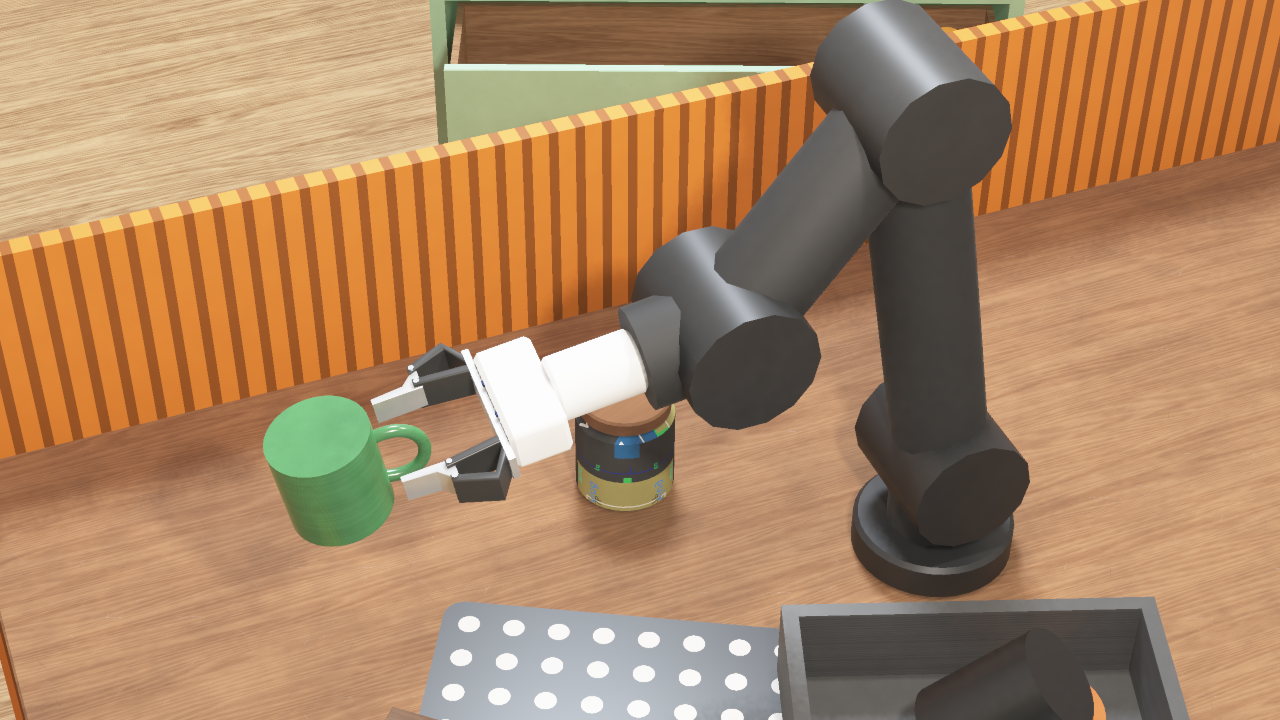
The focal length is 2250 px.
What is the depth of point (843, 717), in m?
1.798
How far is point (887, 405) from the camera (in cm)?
184.0
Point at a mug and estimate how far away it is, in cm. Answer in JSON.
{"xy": [336, 468], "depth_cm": 158.6}
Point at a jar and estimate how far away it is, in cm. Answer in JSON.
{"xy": [625, 454], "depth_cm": 193.0}
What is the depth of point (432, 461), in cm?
202.9
